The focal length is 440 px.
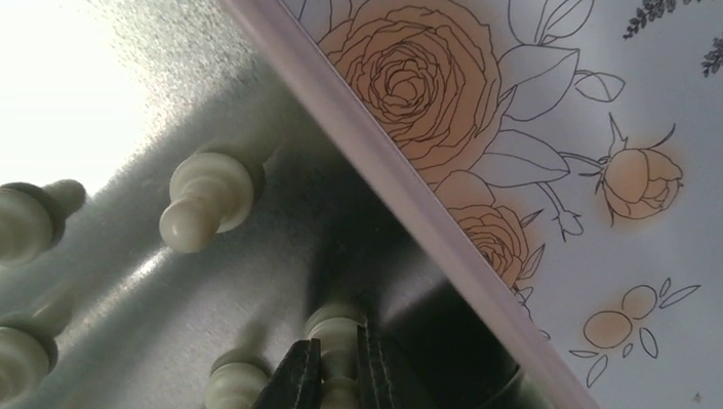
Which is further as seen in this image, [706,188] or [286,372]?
[706,188]

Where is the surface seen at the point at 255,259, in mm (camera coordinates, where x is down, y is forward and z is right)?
(12, 95, -23)

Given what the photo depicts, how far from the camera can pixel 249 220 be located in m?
0.092

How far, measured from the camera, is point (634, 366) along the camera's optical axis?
120 millimetres

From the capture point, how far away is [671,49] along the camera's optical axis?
92 millimetres

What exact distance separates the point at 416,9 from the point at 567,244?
0.063 m

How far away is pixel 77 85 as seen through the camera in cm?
8.0

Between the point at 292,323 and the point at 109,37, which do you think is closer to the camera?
the point at 109,37

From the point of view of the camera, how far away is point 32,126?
0.268 ft

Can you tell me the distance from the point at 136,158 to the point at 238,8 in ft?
0.116

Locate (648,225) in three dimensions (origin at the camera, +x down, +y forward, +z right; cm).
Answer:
(0.5, 10.5, 6.7)

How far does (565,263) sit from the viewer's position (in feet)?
0.352

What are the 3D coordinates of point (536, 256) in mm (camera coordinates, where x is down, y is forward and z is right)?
(12, 106, 41)

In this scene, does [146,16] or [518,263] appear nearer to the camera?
[146,16]

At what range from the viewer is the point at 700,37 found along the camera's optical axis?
0.091 meters

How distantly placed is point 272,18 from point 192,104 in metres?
0.022

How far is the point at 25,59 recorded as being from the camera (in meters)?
0.078

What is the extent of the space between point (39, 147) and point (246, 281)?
4.9 cm

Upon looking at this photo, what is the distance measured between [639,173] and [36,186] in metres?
0.129

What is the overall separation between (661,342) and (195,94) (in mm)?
129

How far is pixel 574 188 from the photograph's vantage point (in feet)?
0.330
